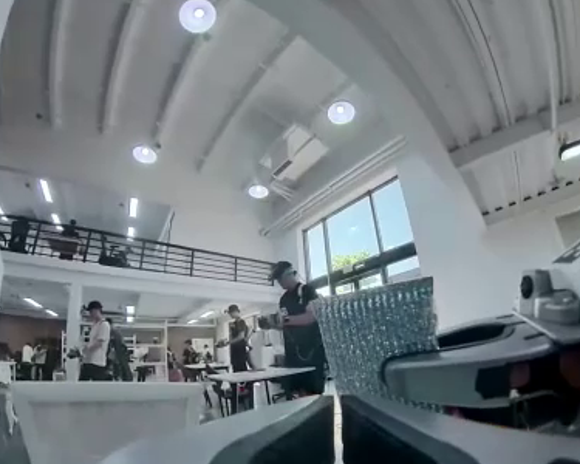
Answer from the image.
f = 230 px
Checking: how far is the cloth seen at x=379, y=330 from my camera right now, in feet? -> around 0.4 ft
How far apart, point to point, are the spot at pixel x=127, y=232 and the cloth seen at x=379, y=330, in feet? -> around 21.4 ft
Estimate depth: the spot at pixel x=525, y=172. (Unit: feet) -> around 6.9 ft
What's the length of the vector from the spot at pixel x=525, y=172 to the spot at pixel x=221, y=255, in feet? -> around 21.9 ft
